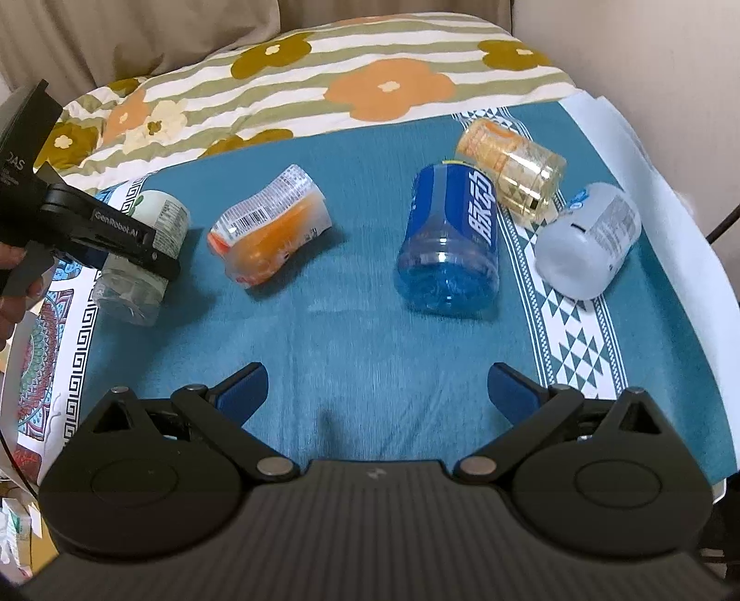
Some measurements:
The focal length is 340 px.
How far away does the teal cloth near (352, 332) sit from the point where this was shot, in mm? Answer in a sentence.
The teal cloth near (352, 332) appears at a camera distance of 238 millimeters.
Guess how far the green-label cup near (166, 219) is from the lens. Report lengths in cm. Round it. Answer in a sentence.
Along the camera's viewing axis, the green-label cup near (166, 219) is 25 centimeters out.
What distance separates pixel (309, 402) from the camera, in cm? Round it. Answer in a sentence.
The z-distance from the camera to pixel (309, 402) is 22 centimeters.
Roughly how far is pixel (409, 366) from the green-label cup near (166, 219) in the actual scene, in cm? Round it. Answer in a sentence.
The 3D distance between pixel (409, 366) and the green-label cup near (166, 219) comes to 23 centimeters.
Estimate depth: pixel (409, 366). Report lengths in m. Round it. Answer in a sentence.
The distance from the camera to pixel (409, 366) is 0.22 meters.
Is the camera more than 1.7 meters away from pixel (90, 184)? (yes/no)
No
